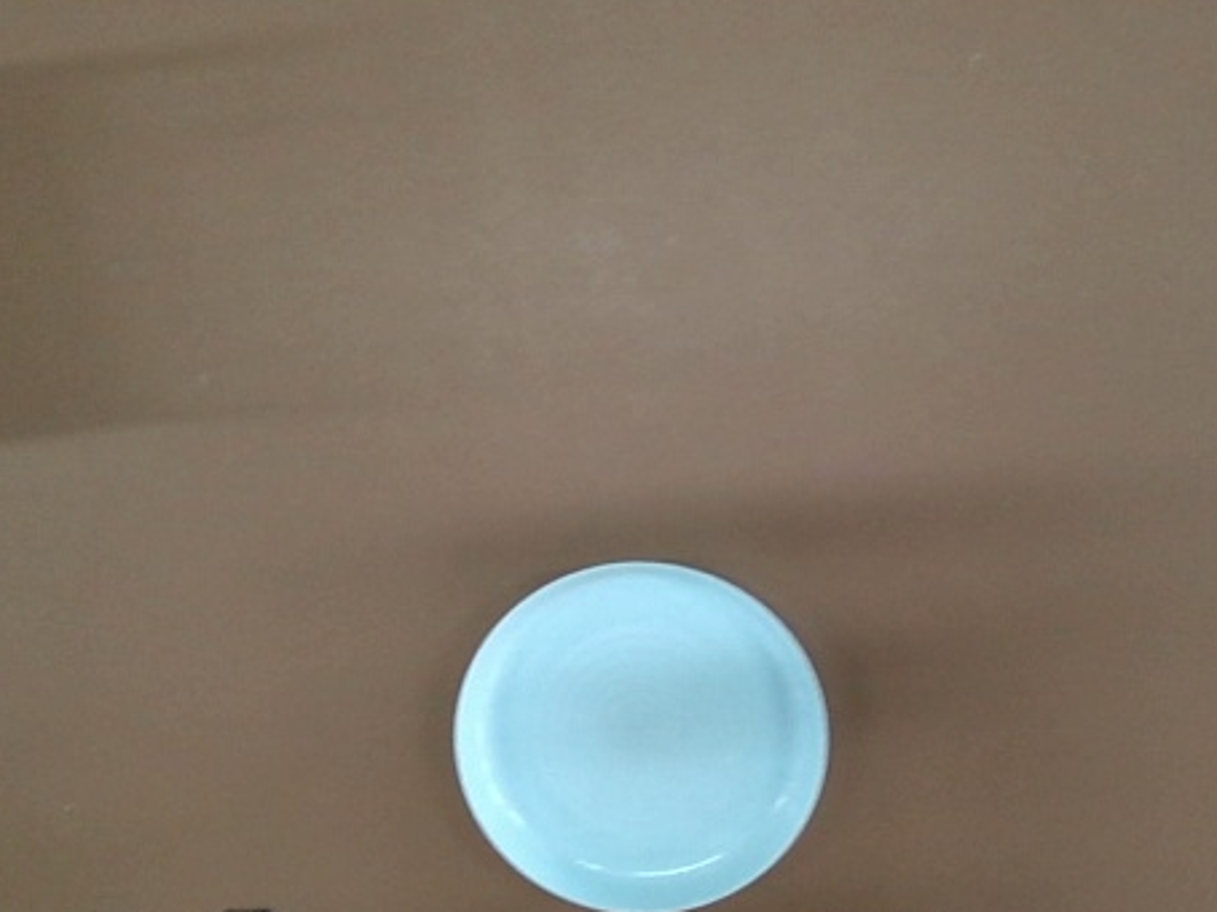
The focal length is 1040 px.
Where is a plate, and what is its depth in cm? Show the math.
Pixel: (639, 738)
Edge pixels: (454, 737), (826, 737)
Size in pixels = 826 - 454 = 372 px
True size ≈ 18.9 cm
Distance = focal length * true size / size in pixels = 1040 * 18.9 / 372 = 52.8 cm
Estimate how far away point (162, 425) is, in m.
0.516
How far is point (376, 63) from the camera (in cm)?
48.2
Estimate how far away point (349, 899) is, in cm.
55.5
